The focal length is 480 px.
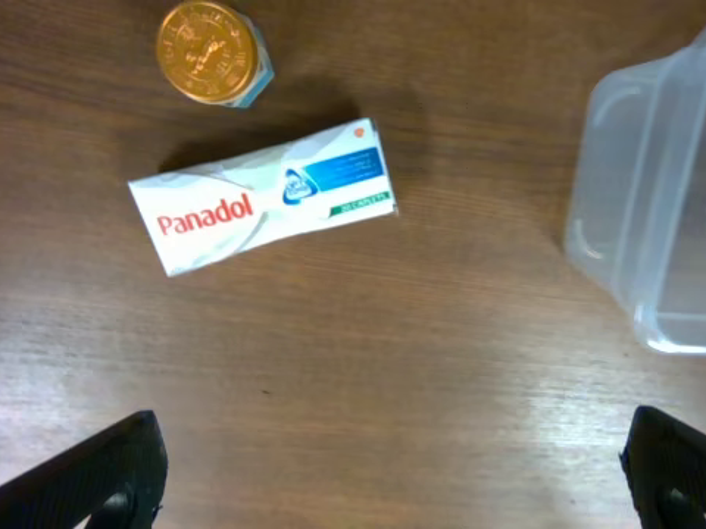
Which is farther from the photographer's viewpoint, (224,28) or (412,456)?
(412,456)

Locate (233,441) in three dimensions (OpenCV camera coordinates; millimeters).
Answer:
(-76, 113, 313)

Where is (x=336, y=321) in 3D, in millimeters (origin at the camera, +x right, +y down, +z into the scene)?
(-10, 34, 291)

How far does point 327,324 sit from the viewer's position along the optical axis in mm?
291

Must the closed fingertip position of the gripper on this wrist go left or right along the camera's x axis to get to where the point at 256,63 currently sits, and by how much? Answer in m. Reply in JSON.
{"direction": "left", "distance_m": 0.049}

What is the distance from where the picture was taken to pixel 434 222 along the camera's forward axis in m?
0.28

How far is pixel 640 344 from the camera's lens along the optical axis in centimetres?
29.9

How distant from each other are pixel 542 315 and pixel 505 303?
0.03 meters

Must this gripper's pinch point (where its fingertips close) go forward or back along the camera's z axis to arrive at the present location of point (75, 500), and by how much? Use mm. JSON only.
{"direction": "back", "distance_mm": 21}

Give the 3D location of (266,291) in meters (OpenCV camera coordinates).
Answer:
(-0.049, 0.016, 0.285)

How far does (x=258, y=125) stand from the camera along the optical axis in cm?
25.9

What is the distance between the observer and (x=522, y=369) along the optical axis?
0.30 meters

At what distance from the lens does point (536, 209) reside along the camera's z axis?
0.27 meters

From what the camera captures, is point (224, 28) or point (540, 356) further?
point (540, 356)

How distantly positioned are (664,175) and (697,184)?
13.1 centimetres

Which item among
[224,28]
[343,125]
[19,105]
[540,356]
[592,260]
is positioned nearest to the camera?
[224,28]

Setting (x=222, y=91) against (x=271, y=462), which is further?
(x=271, y=462)

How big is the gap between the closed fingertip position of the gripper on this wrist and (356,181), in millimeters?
157

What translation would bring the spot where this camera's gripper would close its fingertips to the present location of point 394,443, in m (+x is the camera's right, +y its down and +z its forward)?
(0.020, 0.085, 0.221)

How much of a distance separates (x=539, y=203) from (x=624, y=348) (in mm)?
119

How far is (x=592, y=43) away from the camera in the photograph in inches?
9.76

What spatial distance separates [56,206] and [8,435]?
14.9 centimetres

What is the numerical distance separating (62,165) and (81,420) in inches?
6.06

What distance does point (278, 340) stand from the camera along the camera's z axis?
29.4 centimetres

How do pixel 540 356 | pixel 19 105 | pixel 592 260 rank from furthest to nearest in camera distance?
pixel 540 356
pixel 592 260
pixel 19 105

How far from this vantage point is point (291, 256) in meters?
0.28

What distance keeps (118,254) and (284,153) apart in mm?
118
